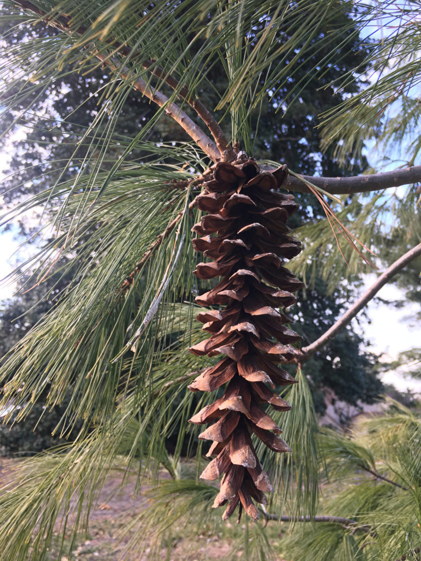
the long brown pine cone at (244,322) how wide
Report lengths in meters.
0.062
Give the depth of the long brown pine cone at (244,322) relative to the camera. Report lengths in meters.
0.297
The long brown pine cone at (244,322) length? Report lengths in meters.
0.215
